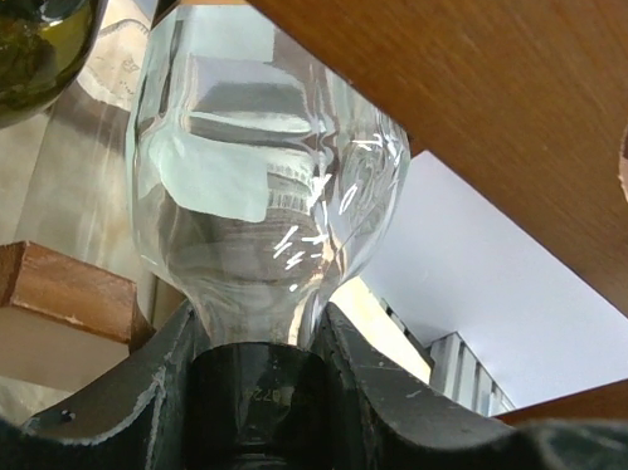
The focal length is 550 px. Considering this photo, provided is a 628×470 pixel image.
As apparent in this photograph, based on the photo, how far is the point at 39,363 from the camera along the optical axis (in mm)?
115

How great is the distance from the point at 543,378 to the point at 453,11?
23.58 inches

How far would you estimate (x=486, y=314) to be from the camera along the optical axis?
1.873 ft

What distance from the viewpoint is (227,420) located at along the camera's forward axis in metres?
0.105

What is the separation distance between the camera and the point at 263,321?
11.5cm

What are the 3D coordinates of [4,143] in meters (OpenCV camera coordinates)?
(-0.168, -0.050, 0.279)

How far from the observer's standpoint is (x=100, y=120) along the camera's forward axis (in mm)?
308

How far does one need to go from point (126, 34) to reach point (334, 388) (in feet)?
0.910

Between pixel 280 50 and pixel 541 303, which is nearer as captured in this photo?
pixel 280 50

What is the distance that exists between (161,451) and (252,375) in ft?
0.100

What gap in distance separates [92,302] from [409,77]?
0.253ft

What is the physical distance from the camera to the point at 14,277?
9.7 cm

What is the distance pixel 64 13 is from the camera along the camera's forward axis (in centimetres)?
12.0

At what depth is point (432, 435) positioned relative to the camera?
0.212 ft

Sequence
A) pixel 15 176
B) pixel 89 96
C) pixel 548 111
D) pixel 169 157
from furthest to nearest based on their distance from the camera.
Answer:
pixel 89 96
pixel 15 176
pixel 169 157
pixel 548 111

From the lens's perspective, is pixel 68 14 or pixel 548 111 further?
pixel 68 14

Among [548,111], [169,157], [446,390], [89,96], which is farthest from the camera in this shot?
[446,390]

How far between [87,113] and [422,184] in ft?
1.032

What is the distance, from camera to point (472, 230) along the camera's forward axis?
52.7 centimetres

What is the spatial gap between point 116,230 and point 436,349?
39.2 centimetres

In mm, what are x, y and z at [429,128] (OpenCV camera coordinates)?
(14, -13, 70)

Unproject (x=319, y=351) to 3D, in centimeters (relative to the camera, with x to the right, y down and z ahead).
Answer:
(0.1, 2.6, 12.1)

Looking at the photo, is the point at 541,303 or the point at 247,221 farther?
the point at 541,303
